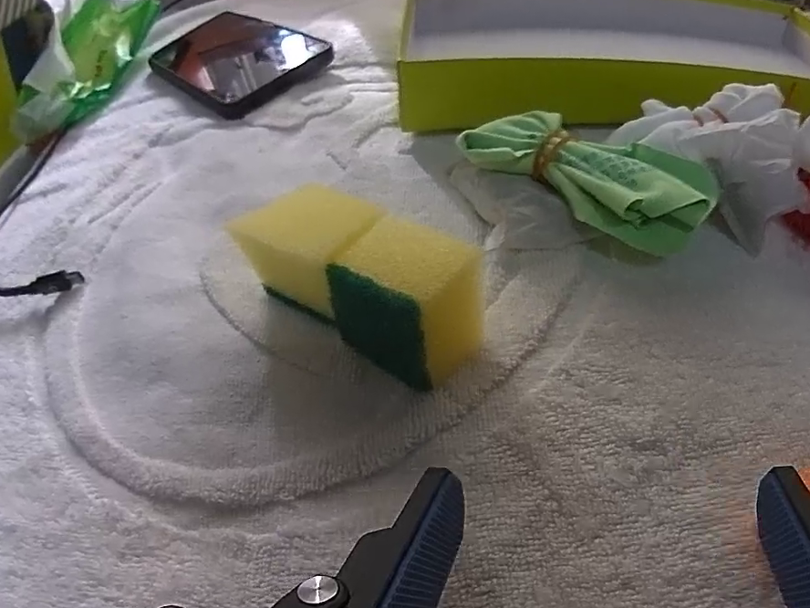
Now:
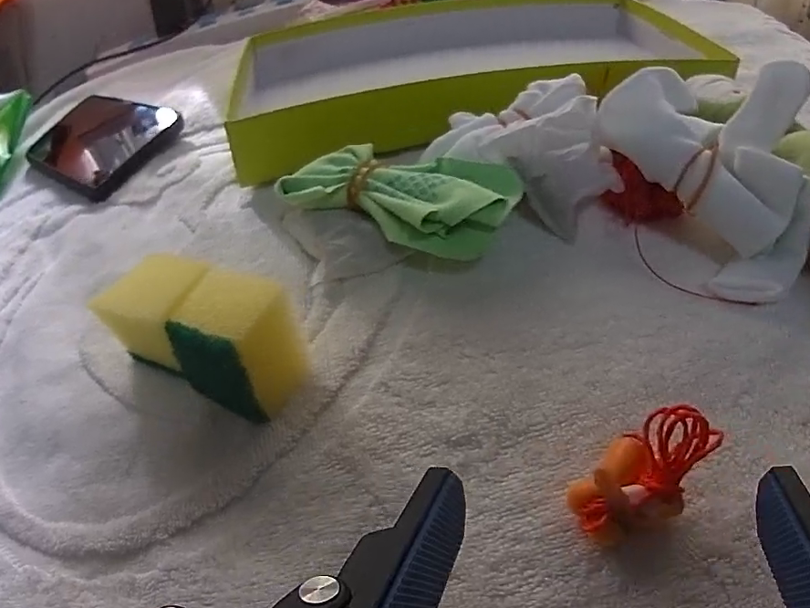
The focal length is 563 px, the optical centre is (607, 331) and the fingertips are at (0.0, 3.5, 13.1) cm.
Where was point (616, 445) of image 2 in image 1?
[807, 474]
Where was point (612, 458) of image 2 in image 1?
[803, 487]
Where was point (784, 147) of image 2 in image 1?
out of view
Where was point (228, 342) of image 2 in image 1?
[411, 301]
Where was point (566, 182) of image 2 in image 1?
[765, 194]
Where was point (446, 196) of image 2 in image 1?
[647, 186]
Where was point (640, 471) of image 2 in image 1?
out of view
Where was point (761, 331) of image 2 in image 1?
out of view
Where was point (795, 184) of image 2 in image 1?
out of view
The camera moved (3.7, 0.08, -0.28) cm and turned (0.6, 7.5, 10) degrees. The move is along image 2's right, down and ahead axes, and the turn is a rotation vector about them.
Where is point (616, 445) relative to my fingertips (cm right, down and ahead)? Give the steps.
Same point in image 1: (807, 474)
Lens distortion: too large to triangulate
Estimated depth: about 14.2 cm
Right of the camera = (x - centre x) * depth / focal length = (616 - 607) * 14.2 / 563 = 0.2 cm
Down from the camera = (y - centre y) * depth / focal length = (445 - 331) * 14.2 / 563 = 2.9 cm
From the fingertips = (right, down, depth) - fingertips = (0.2, 2.9, 14.2) - (0.0, 3.5, 13.1) = (0.2, -0.6, 1.1) cm
Is that point where the fingertips would close? maybe
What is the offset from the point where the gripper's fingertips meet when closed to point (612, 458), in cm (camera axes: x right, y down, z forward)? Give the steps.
Same point in image 1: (803, 487)
Lens distortion: too large to triangulate
Estimated depth: about 13.9 cm
Right of the camera = (x - centre x) * depth / focal length = (612 - 607) * 13.9 / 563 = 0.1 cm
Down from the camera = (y - centre y) * depth / focal length = (458 - 331) * 13.9 / 563 = 3.1 cm
From the fingertips = (right, down, depth) - fingertips = (0.1, 3.1, 13.9) - (0.0, 3.5, 13.1) = (0.1, -0.4, 0.8) cm
Is that point where the fingertips would close? maybe
